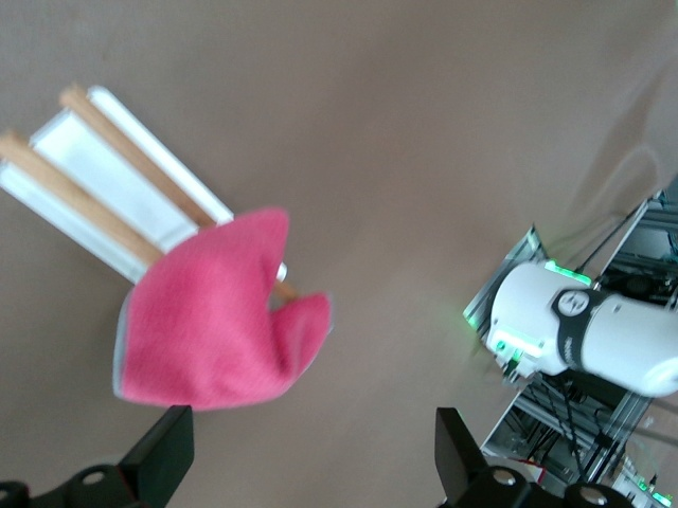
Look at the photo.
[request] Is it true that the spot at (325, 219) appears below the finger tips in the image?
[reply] No
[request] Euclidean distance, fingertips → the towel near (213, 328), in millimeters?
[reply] Roughly 117 millimeters
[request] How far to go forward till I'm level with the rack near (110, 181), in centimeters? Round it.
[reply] Roughly 19 centimeters
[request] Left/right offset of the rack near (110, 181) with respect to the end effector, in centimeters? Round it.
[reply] Left: 19 centimeters
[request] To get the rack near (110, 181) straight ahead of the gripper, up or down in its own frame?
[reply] Up
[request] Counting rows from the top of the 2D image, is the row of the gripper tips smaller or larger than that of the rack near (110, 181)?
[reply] Larger
